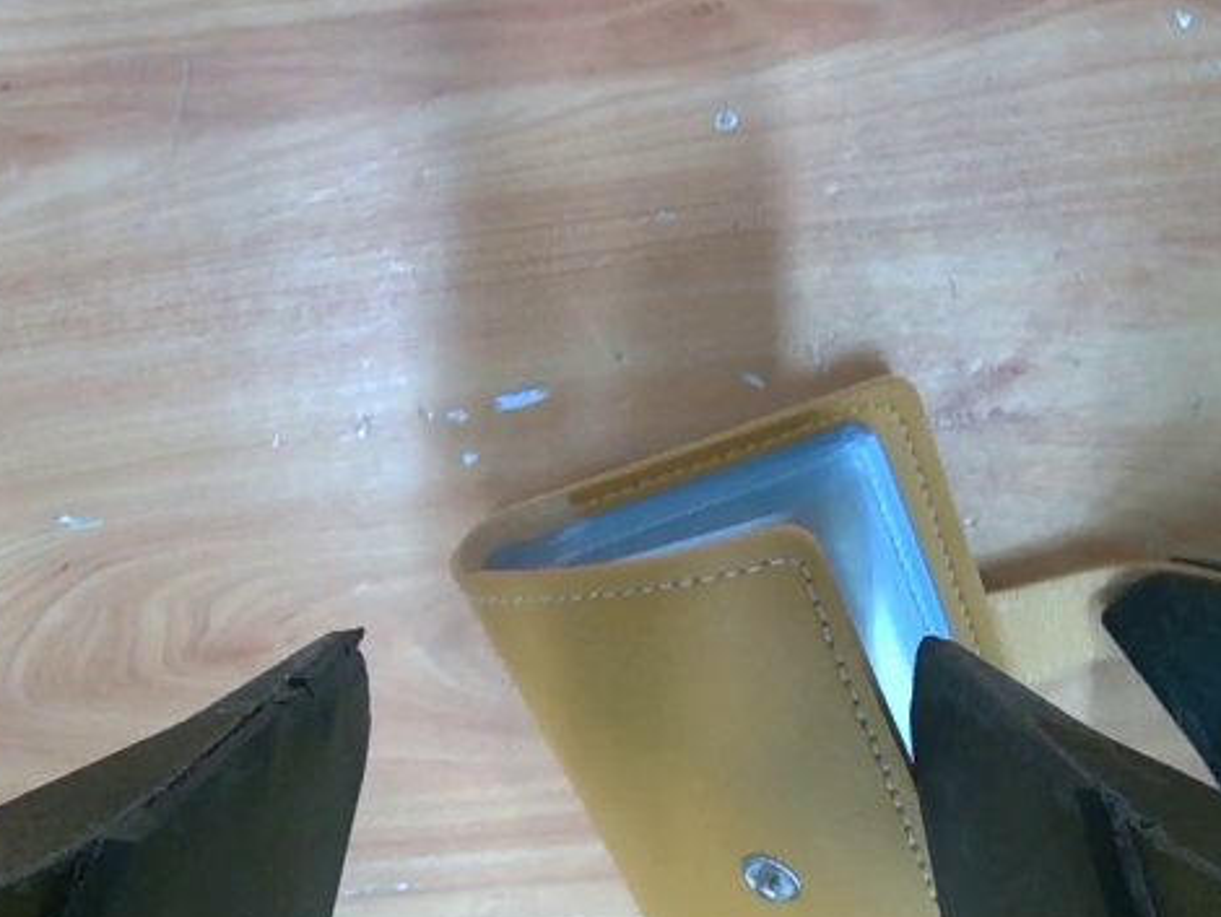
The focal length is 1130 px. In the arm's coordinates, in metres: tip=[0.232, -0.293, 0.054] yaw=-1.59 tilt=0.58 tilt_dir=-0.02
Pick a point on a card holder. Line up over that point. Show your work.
Card holder: pixel (697, 645)
Where the gripper would land: (635, 621)
Gap right in the picture: about 0.009 m
Gap up in the picture: about -0.003 m
Picture right, in the arm's axes = (cos(yaw), sin(yaw)) = (cos(-1.59), sin(-1.59)) = (-0.019, -1.000)
Picture up, in the arm's axes = (-sin(yaw), cos(yaw)) = (1.000, -0.019)
Move = gap right * picture right + gap up * picture up = 0.009 * (-0.019, -1.000) + (-0.003) * (1.000, -0.019) = (-0.003, -0.009) m
New position = tip + move = (0.232, -0.293) + (-0.003, -0.009) = (0.229, -0.302) m
Distance to move = sqrt((-0.003)^2 + (-0.009)^2) = 0.009 m
Lined up before the move (within 0.02 m)? 0.009 < 0.02, so yes
